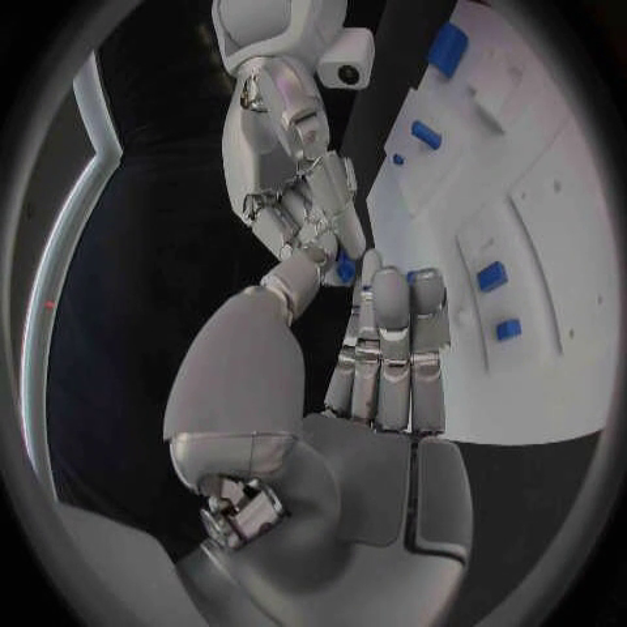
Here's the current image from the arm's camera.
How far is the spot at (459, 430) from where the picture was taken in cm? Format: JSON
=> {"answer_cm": 13.2}
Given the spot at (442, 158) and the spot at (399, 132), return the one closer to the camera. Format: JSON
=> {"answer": "spot at (442, 158)"}
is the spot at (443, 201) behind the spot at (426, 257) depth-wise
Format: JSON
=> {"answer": false}
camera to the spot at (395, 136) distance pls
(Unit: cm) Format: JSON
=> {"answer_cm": 22.6}
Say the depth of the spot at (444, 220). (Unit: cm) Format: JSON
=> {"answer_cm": 16.3}
